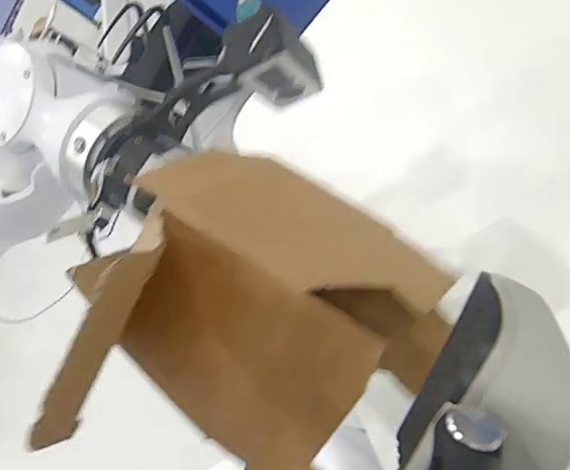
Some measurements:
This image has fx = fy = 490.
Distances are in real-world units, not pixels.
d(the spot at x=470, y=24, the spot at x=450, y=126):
10.9cm
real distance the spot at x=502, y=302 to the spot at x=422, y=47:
46.4cm
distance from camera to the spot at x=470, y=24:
48.0cm
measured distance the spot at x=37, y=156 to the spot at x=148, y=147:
10.7cm
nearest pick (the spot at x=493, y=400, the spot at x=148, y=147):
The spot at x=493, y=400
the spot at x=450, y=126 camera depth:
43.7cm
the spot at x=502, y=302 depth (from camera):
9.5cm
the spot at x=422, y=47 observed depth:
51.0cm
